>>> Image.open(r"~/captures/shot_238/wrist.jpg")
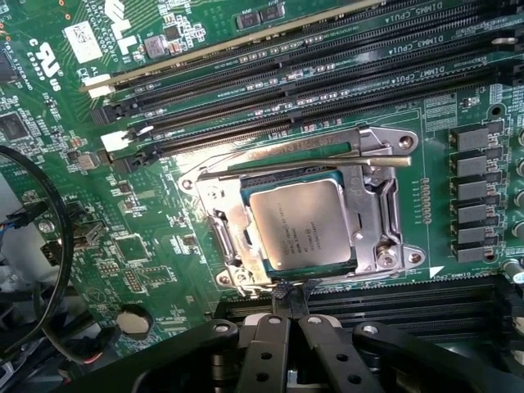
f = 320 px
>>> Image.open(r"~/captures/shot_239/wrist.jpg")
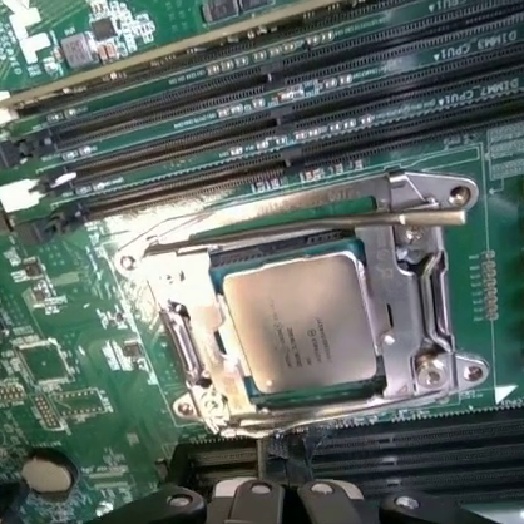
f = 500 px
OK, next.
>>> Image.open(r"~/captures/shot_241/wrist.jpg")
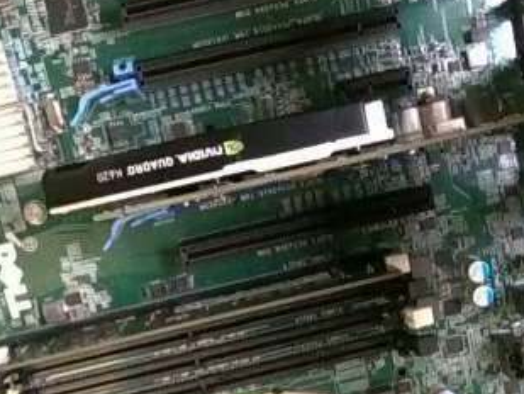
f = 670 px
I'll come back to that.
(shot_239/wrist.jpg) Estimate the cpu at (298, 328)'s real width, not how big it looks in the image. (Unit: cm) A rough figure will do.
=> 4 centimeters
